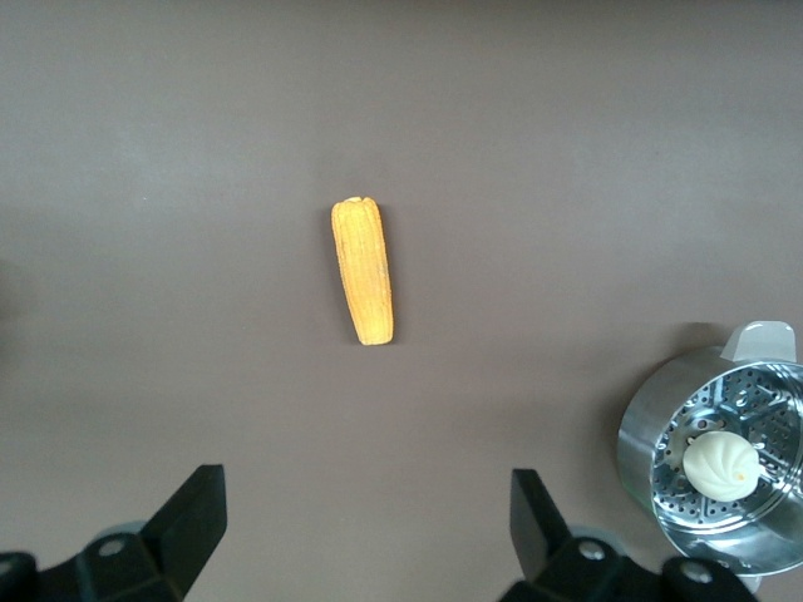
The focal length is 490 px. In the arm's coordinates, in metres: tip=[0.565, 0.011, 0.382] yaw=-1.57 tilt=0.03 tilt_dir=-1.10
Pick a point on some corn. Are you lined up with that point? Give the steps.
Corn: at (355, 216)
Spot straight below the gripper: (381, 326)
Error right in the image ≈ -0.024 m
Error up in the image ≈ 0.114 m
Image right, in the arm's axes = (cos(yaw), sin(yaw)) = (cos(-1.57), sin(-1.57)) = (0.001, -1.000)
Image up, in the arm's axes = (-sin(yaw), cos(yaw)) = (1.000, 0.001)
Move = error right × image right + error up × image up = -0.024 × (0.001, -1.000) + 0.114 × (1.000, 0.001) = (0.114, 0.024) m
Target = tip + move = (0.565, 0.011) + (0.114, 0.024) = (0.679, 0.035) m
Distance to move = √(0.114² + 0.024²) = 0.116 m
Lined up (within 0.02 m)? 0.116 ≥ 0.02, so no
